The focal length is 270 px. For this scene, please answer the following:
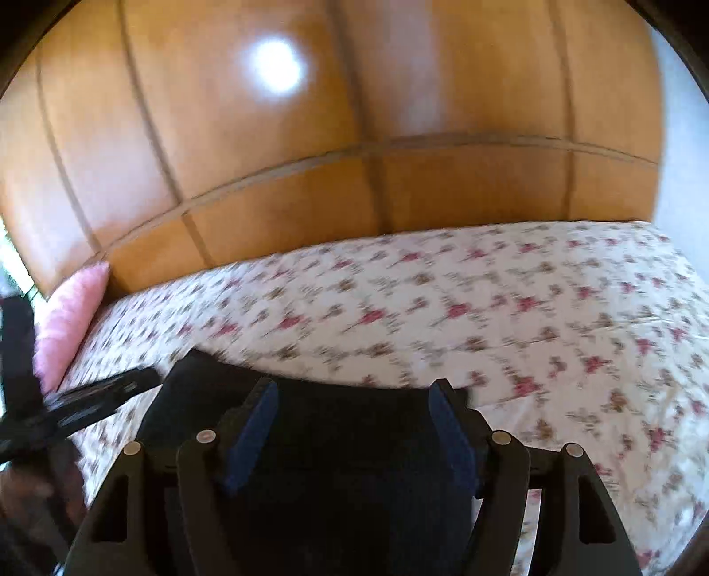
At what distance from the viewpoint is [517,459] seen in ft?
0.199

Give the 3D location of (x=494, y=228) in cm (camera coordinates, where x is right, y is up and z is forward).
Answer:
(24.7, 13.9, 42.0)

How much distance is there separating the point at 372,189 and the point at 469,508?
1.468ft

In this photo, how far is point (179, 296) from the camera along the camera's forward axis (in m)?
0.493

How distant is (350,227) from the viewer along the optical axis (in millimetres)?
477

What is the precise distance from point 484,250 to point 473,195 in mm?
111

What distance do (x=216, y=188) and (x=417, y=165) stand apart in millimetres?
357

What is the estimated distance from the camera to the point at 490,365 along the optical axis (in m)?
0.241

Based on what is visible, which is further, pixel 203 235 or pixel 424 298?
pixel 203 235

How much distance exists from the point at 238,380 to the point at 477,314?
0.293m

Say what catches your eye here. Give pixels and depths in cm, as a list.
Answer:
- bedspread [488,310]: 29.4 cm
- pants [337,465]: 19.5 cm

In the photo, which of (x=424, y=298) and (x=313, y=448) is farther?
(x=424, y=298)

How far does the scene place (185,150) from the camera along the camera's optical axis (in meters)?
0.367

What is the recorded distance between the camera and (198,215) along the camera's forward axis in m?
0.460

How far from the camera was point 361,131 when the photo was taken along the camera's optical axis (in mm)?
363

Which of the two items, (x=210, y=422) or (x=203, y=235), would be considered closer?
(x=210, y=422)

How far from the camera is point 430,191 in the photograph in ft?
1.370

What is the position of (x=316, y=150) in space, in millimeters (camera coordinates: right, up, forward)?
(-61, 254, 386)
